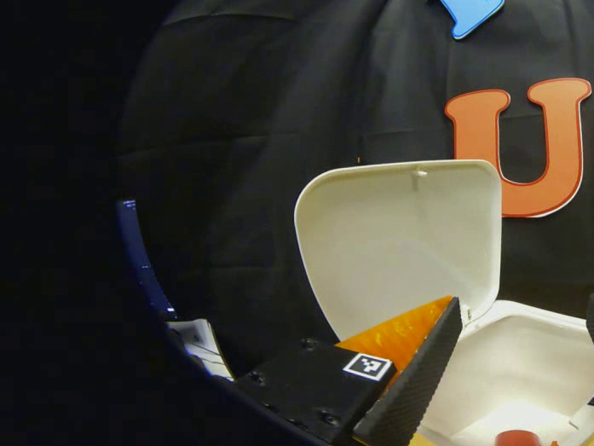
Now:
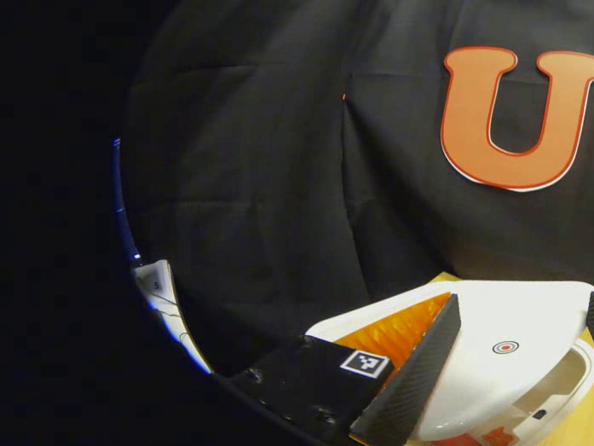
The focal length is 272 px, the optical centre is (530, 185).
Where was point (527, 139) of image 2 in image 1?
[536, 167]
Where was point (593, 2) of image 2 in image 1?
[562, 26]
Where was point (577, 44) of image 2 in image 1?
[559, 70]
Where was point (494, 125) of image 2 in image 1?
[503, 162]
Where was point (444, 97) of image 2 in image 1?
[452, 145]
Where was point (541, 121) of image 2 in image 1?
[544, 148]
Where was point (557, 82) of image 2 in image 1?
[550, 109]
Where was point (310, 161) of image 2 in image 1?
hidden
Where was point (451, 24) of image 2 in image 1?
[442, 75]
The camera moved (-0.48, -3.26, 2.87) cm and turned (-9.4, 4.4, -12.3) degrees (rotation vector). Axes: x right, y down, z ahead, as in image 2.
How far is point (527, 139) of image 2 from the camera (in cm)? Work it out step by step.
Same point in image 1: (536, 167)
Lens distortion: too large to triangulate
Depth by eye ≈ 45.0 cm
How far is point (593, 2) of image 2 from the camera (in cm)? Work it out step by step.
Same point in image 1: (562, 26)
Lens distortion: too large to triangulate
Depth by eye ≈ 38.4 cm
